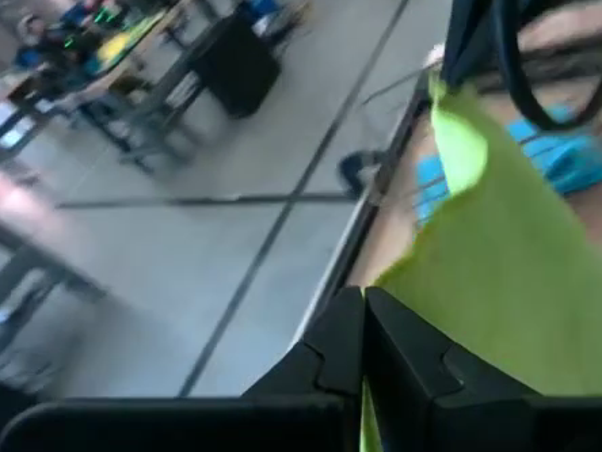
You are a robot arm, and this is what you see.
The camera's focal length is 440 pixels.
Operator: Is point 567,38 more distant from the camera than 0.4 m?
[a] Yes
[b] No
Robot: a
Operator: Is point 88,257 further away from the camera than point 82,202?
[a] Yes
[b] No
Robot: b
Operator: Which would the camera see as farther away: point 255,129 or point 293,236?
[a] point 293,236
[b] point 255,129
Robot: b
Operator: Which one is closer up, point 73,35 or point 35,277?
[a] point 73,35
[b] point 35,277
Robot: b
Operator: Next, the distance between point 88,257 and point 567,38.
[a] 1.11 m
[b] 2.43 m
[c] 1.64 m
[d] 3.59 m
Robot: d
